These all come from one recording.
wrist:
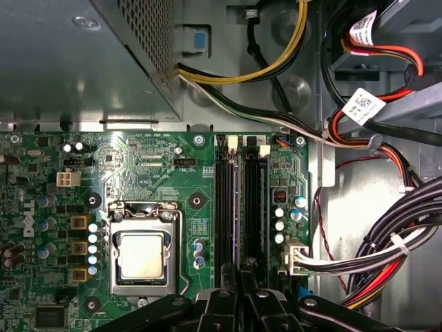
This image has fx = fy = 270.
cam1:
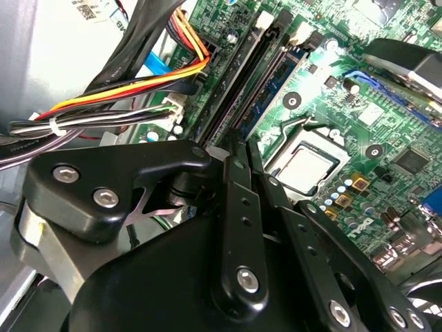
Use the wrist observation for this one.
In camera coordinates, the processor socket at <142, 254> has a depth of 7.5 inches.
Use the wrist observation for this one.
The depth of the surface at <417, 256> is 8.5 inches.
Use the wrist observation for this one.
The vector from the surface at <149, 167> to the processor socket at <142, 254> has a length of 2.4 inches.
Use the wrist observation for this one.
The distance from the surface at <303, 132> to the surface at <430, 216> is 3.4 inches.
